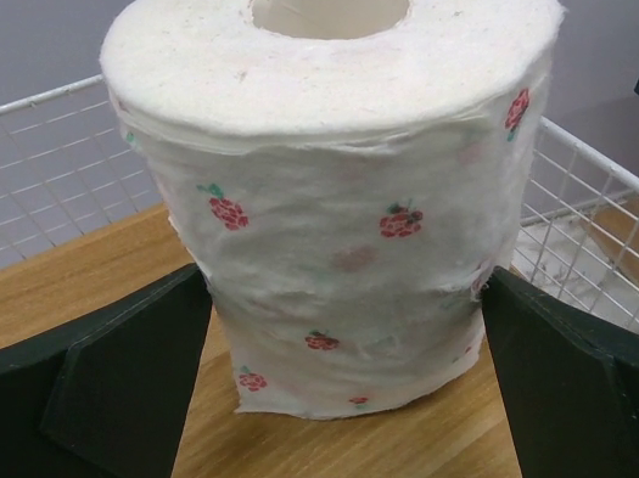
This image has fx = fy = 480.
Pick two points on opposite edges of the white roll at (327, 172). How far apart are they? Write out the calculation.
Actual span ≈ 8.9 cm
Endpoints: (179, 234), (548, 82)
Apparent span = √((548 − 179)² + (234 − 82)²) = 399 px
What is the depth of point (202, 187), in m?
0.093
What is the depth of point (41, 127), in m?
0.419
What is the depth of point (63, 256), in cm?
21.5
